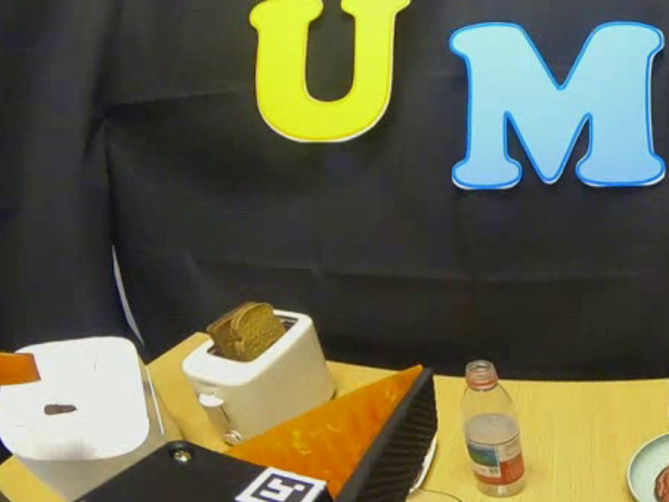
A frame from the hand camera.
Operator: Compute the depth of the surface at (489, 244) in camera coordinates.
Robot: Around 29.4in.
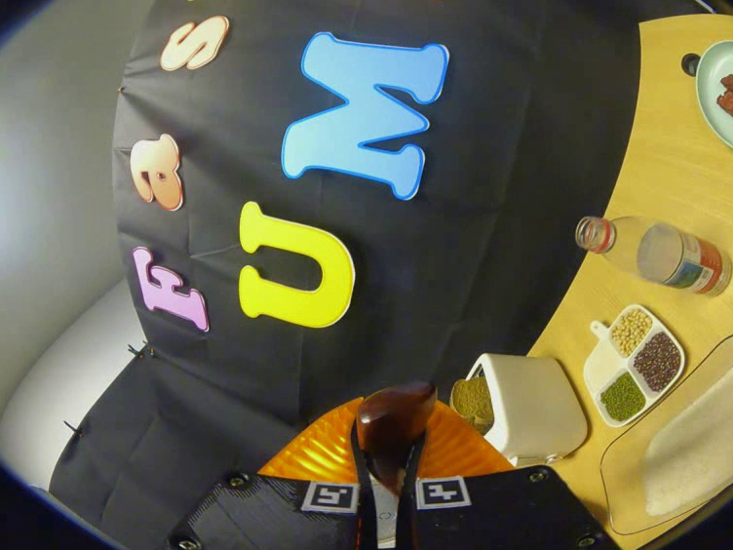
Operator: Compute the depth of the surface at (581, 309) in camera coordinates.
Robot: Around 18.9in.
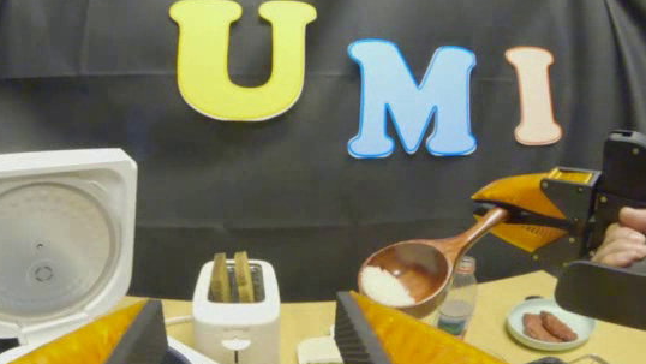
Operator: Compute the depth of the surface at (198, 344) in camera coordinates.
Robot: Around 21.0in.
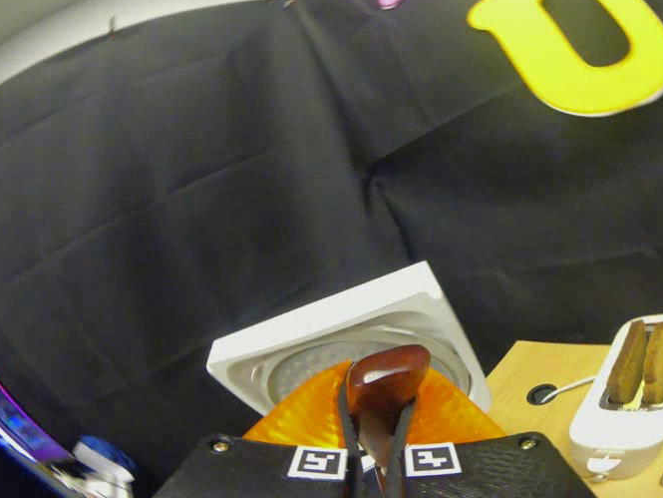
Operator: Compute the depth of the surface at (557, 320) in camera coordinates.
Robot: Around 20.7in.
